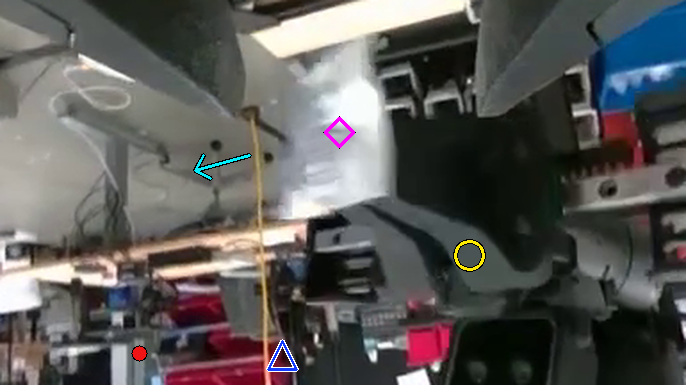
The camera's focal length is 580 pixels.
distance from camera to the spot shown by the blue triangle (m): 4.6
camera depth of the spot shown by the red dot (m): 5.3
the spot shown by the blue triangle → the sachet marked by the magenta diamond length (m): 4.7
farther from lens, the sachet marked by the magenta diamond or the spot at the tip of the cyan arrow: spot at the tip of the cyan arrow
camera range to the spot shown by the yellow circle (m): 0.2
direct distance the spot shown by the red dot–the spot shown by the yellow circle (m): 5.6
